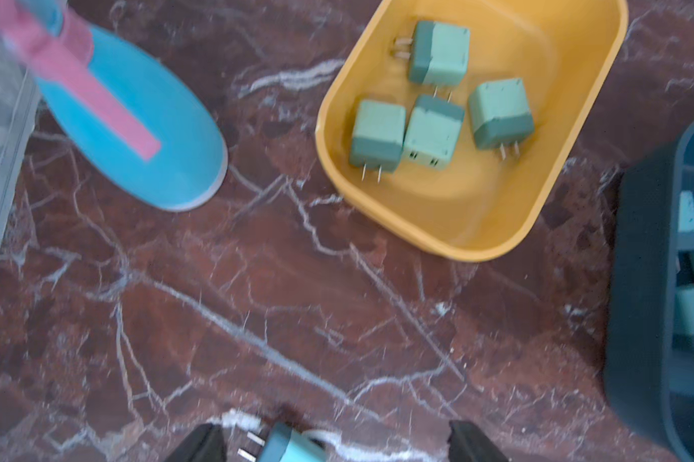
What move do the gripper fingers need, in their own frame, to reach the teal plug at (x=291, y=460), in mm?
=> 30mm to the left, 147mm down, 89mm forward
